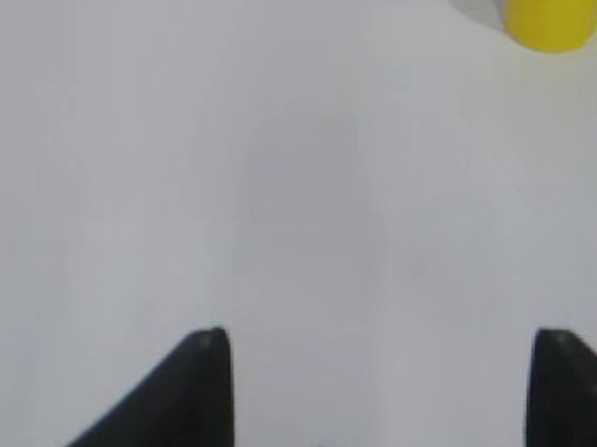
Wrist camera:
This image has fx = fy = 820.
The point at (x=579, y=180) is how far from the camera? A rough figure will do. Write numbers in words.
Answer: Thirty-seven centimetres.
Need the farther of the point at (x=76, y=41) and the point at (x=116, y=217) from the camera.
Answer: The point at (x=76, y=41).
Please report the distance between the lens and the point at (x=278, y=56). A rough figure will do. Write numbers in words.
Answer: Forty-four centimetres.
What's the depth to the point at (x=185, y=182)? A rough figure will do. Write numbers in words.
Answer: Thirty-nine centimetres.
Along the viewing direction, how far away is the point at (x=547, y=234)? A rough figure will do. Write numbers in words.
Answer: Thirty-five centimetres.
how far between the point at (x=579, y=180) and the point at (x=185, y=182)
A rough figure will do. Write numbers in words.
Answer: Eighteen centimetres.
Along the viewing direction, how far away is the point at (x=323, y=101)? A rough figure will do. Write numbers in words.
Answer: Forty-one centimetres.
